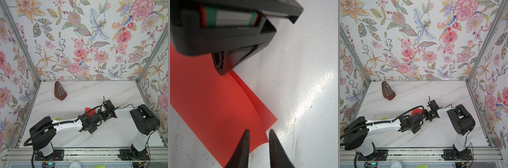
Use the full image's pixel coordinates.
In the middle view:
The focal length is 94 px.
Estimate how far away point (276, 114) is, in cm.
13.1
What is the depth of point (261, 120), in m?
0.13
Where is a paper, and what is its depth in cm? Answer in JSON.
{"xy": [202, 87], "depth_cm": 13.8}
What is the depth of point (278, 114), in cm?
13.1
